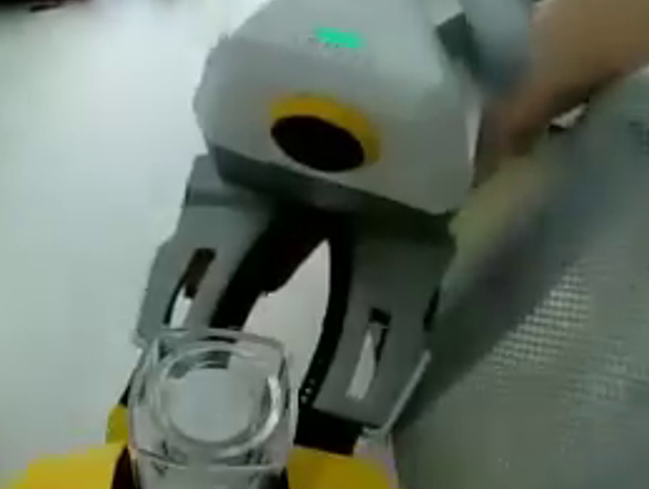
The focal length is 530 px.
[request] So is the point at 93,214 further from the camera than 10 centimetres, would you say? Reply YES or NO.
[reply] YES.
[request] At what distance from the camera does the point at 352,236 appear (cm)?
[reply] 16.5 centimetres.
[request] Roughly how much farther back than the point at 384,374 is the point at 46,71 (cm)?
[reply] 37.3 centimetres.
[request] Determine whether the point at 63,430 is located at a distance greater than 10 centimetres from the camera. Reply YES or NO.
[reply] YES.
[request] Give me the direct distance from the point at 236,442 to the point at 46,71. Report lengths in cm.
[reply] 58.1 centimetres.
